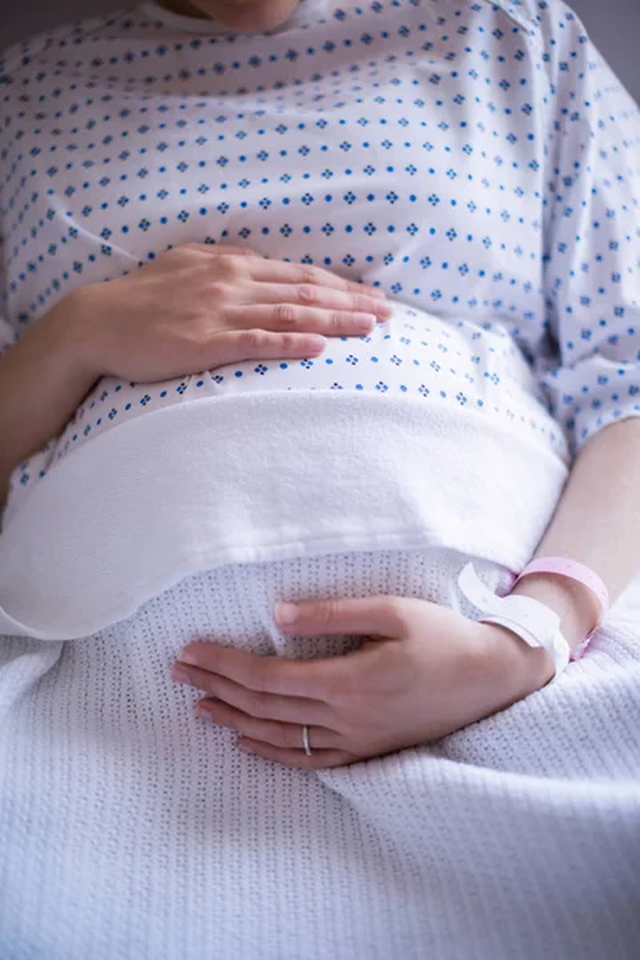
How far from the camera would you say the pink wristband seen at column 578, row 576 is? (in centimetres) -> 78.8
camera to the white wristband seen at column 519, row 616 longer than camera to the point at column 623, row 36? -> no
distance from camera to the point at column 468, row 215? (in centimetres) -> 85.9
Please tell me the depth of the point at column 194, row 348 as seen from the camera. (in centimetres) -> 79.0
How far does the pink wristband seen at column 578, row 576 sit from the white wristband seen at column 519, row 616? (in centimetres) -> 5.5
